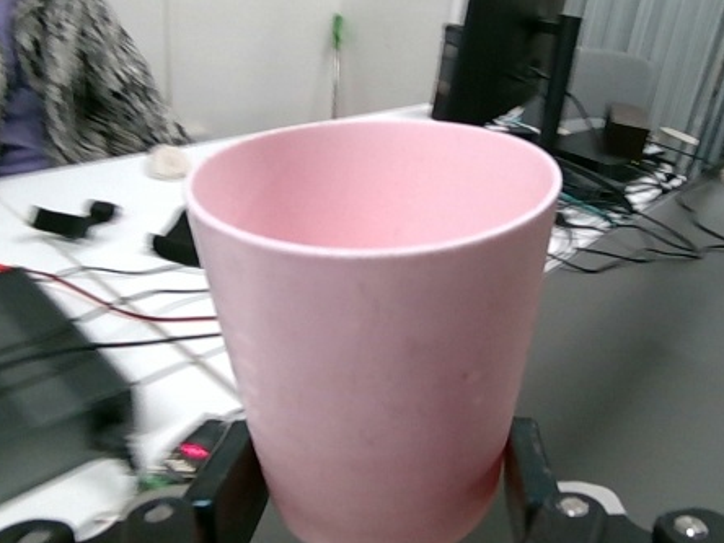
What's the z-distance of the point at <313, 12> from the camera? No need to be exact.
2591 mm
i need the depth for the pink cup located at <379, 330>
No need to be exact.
96 mm
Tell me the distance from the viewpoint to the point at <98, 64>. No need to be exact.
1390 mm
